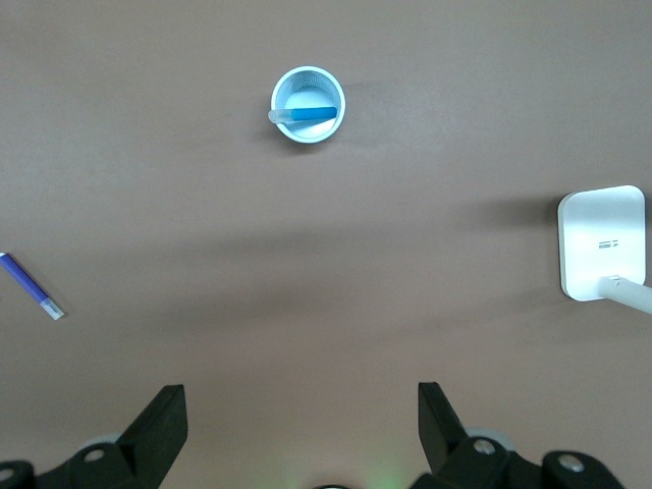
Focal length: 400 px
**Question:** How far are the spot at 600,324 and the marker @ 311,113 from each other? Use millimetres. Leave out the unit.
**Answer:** 556

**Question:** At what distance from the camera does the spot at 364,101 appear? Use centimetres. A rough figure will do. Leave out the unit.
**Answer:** 57

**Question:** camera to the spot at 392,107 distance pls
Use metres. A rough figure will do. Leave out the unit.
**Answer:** 0.57

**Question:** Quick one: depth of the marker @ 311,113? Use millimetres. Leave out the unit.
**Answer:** 515

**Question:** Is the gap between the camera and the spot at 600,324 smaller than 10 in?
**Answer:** no

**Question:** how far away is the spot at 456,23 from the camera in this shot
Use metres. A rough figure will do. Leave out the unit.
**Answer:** 0.54

